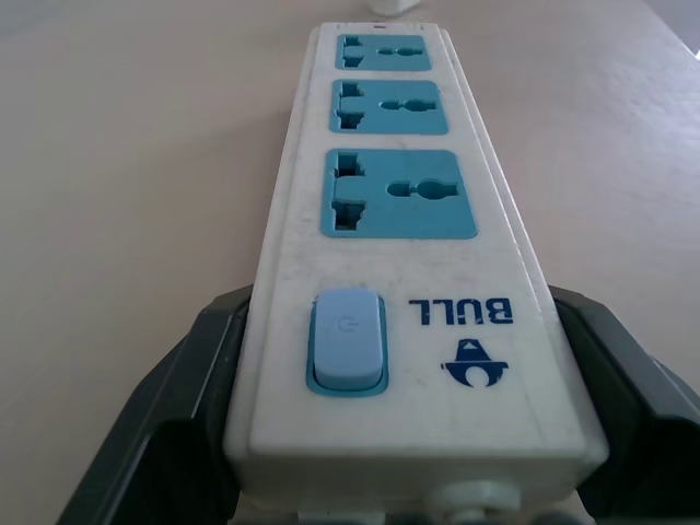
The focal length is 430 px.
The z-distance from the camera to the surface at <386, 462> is 2.4 inches.
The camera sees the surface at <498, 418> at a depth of 2.5 inches.
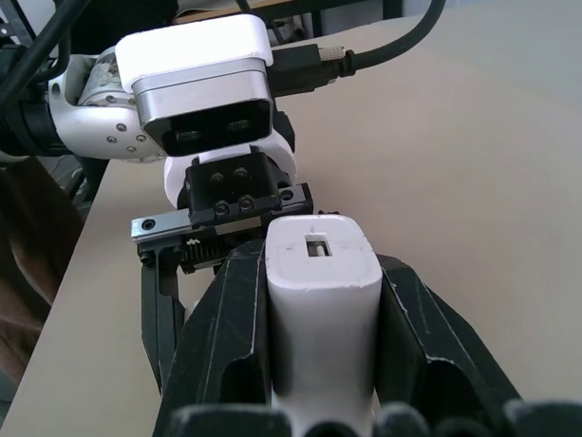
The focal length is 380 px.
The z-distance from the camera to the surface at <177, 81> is 4.3 inches.
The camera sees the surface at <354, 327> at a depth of 2.8 inches.
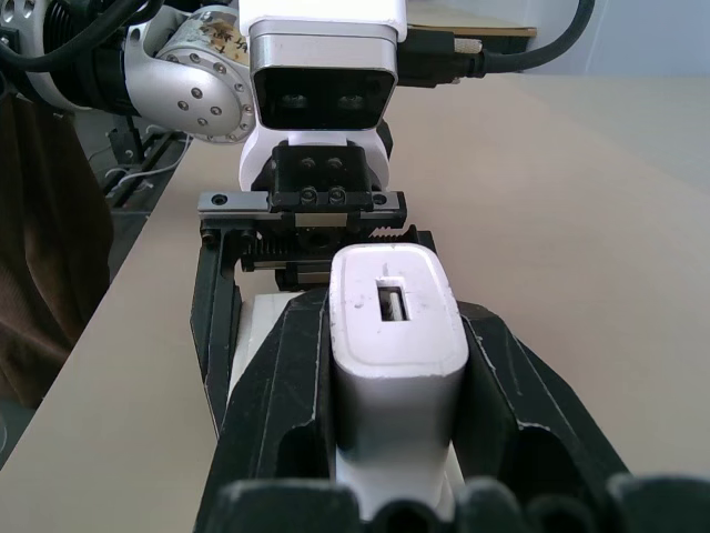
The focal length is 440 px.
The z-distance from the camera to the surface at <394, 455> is 3.1 inches.
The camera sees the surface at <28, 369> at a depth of 32.1 inches.
